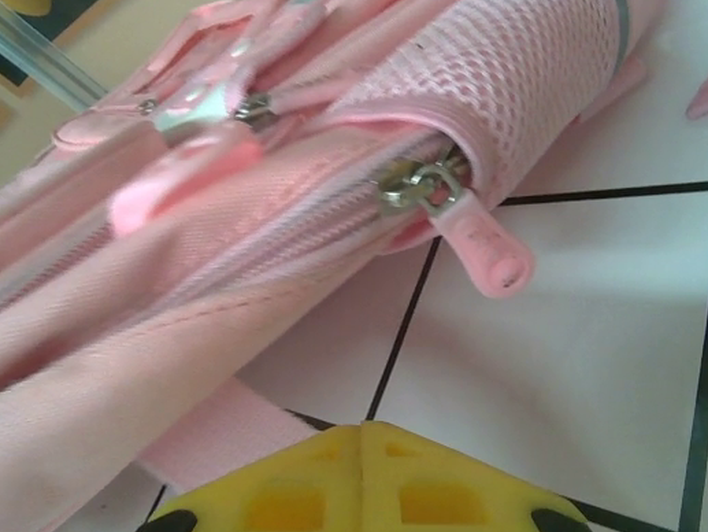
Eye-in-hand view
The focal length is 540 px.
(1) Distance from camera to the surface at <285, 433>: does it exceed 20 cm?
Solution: nope
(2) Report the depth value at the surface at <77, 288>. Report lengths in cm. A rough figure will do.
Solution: Around 10 cm.
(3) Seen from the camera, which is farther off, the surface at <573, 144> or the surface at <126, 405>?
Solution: I think the surface at <573, 144>.
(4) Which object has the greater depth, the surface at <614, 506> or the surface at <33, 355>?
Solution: The surface at <614, 506> is deeper.
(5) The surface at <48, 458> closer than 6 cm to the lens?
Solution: nope
